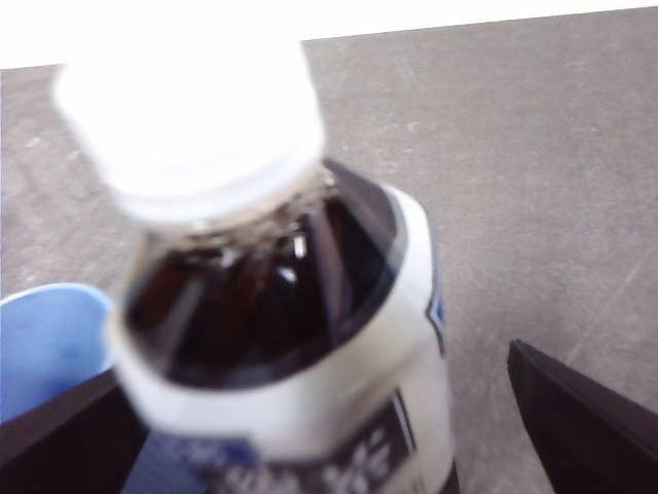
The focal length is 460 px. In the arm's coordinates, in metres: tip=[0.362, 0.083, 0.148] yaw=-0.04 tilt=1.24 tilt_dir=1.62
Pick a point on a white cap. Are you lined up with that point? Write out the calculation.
White cap: pixel (197, 126)
Spot straight below the gripper: (340, 357)
Error right in the picture ≈ -0.007 m
Error up in the picture ≈ -0.003 m
Picture right, in the arm's axes = (cos(yaw), sin(yaw)) = (cos(-0.04), sin(-0.04)) = (0.999, -0.040)
Picture up, in the arm's axes = (-sin(yaw), cos(yaw)) = (0.040, 0.999)
Move = error right × picture right + error up × picture up = -0.007 × (0.999, -0.040) + (-0.003) × (0.040, 0.999) = (-0.007, -0.003) m
Goal = tip + move = (0.362, 0.083) + (-0.007, -0.003) = (0.355, 0.080) m
Distance to move = √((-0.007)² + (-0.003)²) = 0.008 m
Lined up (within 0.02 m)? 0.008 < 0.02, so yes
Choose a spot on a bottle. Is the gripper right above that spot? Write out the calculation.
Bottle: pixel (275, 331)
Spot straight below the gripper: (340, 357)
Error right in the picture ≈ 0.003 m
Error up in the picture ≈ -0.035 m, ignoring height (the point only appears above the landing spot because of the viewpoint)
Picture right, in the arm's axes = (cos(yaw), sin(yaw)) = (cos(-0.04), sin(-0.04)) = (0.999, -0.040)
Picture up, in the arm's axes = (-sin(yaw), cos(yaw)) = (0.040, 0.999)
Move = error right × picture right + error up × picture up = 0.003 × (0.999, -0.040) + (-0.035) × (0.040, 0.999) = (0.002, -0.035) m
Goal = tip + move = (0.362, 0.083) + (0.002, -0.035) = (0.364, 0.048) m
Distance to move = √(0.002² + (-0.035)²) = 0.035 m
Lined up (within 0.02 m)? 0.035 ≥ 0.02, so no
